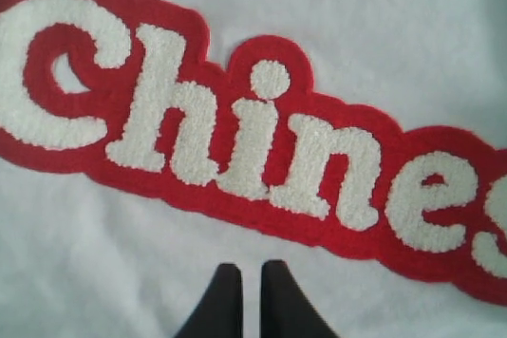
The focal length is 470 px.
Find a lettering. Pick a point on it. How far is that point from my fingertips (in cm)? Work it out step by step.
Where the fingertips would meet: at (256, 302), depth ~ 12.0 cm
Lettering: at (262, 144), depth ~ 21.1 cm
Ahead = object depth - fingertip depth = 21.1 - 12.0 = 9.1 cm
Right of the fingertips ~ 0.4 cm
Down from the fingertips ~ -4.6 cm
Straight-line distance = sqrt(ahead**2 + right**2 + down**2) = sqrt(9.1**2 + 0.4**2 + (-4.6)**2) = 10.2 cm
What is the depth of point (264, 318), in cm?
9.2
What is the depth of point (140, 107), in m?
0.212
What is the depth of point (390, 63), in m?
0.210
